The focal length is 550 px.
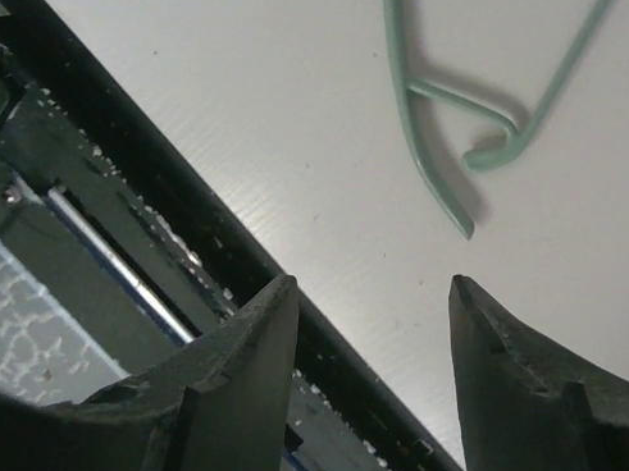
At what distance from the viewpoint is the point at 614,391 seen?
2.78 inches

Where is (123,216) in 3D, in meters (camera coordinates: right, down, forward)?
(-0.113, -0.011, 0.347)

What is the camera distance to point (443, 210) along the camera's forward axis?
262 mm

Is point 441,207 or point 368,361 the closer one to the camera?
point 441,207

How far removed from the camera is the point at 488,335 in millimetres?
97

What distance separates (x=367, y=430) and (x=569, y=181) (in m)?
0.203

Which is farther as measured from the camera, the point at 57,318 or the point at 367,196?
the point at 57,318

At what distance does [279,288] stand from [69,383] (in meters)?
0.359

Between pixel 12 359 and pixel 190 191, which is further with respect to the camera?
pixel 12 359

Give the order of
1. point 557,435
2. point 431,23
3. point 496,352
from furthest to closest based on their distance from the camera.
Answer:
point 431,23, point 496,352, point 557,435

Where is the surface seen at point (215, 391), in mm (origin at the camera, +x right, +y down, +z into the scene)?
(-13, 21, 77)

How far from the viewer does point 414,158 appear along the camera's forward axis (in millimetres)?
257

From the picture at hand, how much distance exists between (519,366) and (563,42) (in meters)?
0.182

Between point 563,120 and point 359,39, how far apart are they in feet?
0.324

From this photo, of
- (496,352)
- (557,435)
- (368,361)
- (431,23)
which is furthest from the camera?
(368,361)

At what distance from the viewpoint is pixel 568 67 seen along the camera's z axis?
219 mm

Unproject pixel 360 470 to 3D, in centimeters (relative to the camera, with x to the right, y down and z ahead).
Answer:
(3.1, 15.4, 36.5)

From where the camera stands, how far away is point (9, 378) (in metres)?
0.459

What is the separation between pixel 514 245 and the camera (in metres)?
0.262

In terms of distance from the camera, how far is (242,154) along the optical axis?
0.299m

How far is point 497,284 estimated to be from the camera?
274 mm

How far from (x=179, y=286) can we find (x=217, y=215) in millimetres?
56
